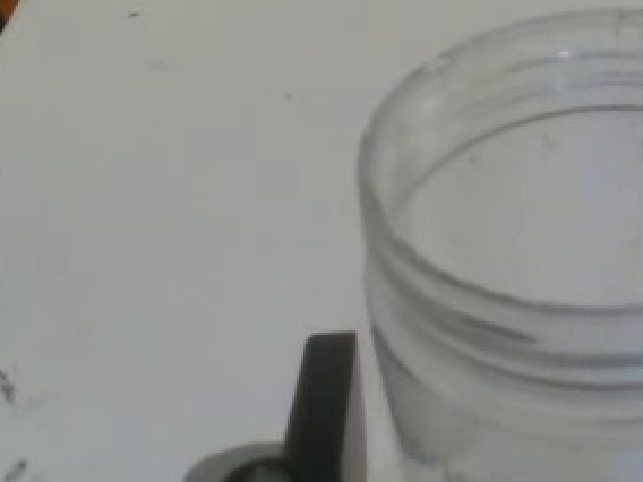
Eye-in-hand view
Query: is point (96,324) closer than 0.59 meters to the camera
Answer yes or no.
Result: yes
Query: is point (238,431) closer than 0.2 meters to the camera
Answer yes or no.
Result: no
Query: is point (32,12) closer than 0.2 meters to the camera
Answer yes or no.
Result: no
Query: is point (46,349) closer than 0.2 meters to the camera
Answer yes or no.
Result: no
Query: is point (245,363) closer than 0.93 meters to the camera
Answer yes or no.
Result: yes
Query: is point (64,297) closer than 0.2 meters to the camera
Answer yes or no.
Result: no
